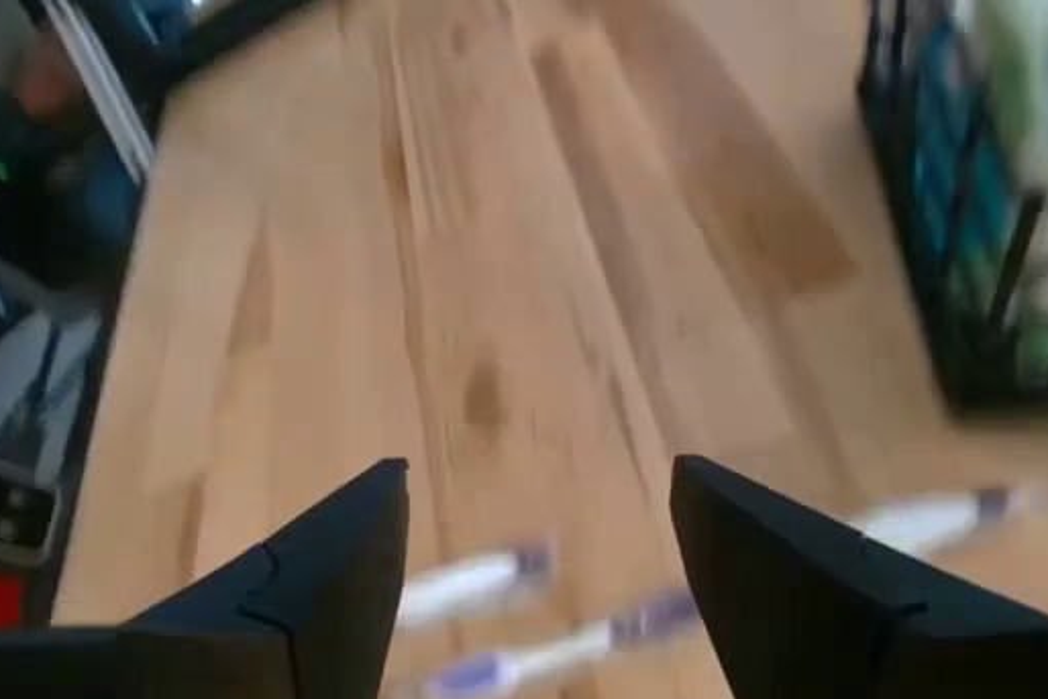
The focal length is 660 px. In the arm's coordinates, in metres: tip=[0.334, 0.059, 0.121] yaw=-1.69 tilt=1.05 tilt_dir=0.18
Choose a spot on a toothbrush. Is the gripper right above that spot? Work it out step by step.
Toothbrush: at (486, 581)
Where the gripper would land: (712, 639)
Offset right in the image ≈ -0.072 m
Offset up in the image ≈ 0.025 m
Image right, in the arm's axes = (cos(yaw), sin(yaw)) = (cos(-1.69), sin(-1.69)) = (-0.119, -0.993)
Image up, in the arm's axes = (-sin(yaw), cos(yaw)) = (0.993, -0.119)
Move = offset right · image right + offset up · image up = -0.072 · (-0.119, -0.993) + 0.025 · (0.993, -0.119) = (0.033, 0.069) m
Goal = tip + move = (0.334, 0.059) + (0.033, 0.069) = (0.367, 0.128) m
Length of the move = √(0.033² + 0.069²) = 0.076 m
Lined up (within 0.02 m)? 0.076 ≥ 0.02, so no
